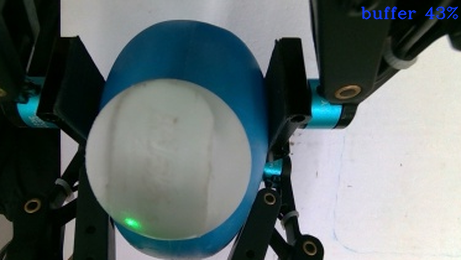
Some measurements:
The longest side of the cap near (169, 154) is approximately 3 in.
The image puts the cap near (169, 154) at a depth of 3 in.
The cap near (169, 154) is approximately 2 in in width.
